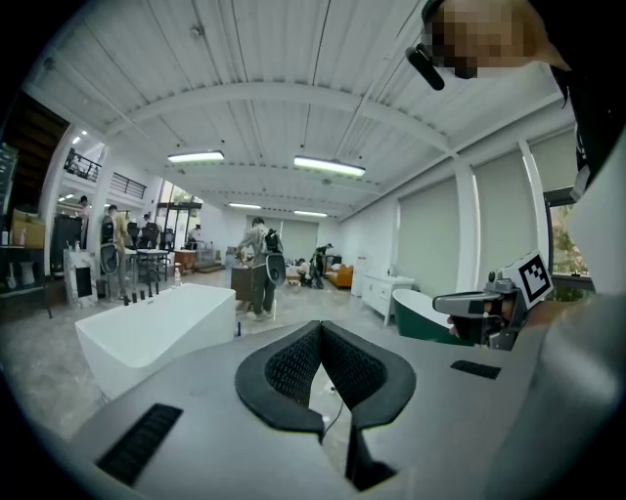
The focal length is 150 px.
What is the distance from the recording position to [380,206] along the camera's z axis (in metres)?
3.876

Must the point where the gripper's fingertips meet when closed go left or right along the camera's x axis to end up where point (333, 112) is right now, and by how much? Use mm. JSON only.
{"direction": "right", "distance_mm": 208}

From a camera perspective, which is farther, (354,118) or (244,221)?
(244,221)

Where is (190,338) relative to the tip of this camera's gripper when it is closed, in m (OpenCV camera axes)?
(-0.836, 0.538, 0.596)

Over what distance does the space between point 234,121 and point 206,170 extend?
5.818 feet

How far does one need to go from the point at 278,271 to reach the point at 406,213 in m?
2.934

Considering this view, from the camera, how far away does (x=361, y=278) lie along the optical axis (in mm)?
4033

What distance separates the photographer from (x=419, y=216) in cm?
260.6

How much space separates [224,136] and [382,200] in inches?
152.53

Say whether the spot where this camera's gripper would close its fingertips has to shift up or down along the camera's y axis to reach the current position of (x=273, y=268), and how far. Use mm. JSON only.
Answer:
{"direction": "down", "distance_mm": 221}

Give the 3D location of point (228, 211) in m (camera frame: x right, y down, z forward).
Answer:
(-3.447, -1.469, 5.217)

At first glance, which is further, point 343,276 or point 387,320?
point 343,276

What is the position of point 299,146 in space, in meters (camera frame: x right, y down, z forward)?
(-0.291, -1.792, 2.289)

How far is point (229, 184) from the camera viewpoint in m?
3.845

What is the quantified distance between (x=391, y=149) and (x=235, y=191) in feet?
15.381

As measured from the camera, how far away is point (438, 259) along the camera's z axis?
2.079 m

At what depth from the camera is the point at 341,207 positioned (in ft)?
17.213

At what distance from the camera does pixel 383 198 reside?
12.129 feet

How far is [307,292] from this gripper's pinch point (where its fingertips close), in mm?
4114

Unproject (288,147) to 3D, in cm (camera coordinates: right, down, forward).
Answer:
(-50.6, -181.0, 232.5)

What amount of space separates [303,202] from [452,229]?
4399mm

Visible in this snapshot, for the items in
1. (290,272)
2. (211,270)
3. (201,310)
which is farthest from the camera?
(211,270)

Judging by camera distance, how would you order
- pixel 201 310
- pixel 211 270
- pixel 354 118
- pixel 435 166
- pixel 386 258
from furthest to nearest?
pixel 211 270 > pixel 386 258 > pixel 435 166 > pixel 354 118 > pixel 201 310

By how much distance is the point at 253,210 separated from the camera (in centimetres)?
537.4

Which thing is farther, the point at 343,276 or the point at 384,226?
the point at 343,276

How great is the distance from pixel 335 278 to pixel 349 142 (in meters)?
3.847

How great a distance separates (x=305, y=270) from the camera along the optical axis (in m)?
4.764
